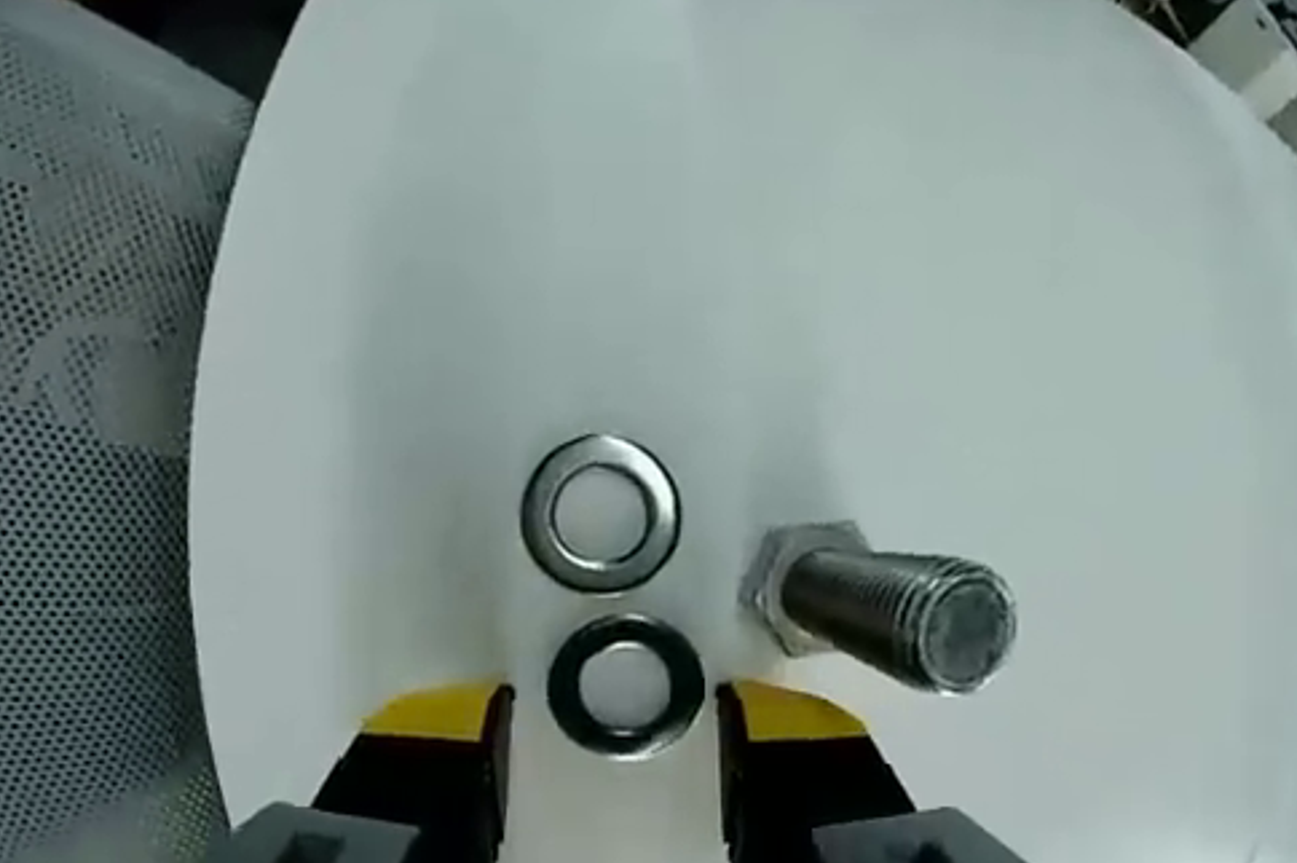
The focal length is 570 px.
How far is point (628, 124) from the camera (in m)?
0.15
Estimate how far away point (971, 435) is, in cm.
13.0
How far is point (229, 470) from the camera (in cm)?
13.4
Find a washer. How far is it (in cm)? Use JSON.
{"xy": [612, 454], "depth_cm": 13.1}
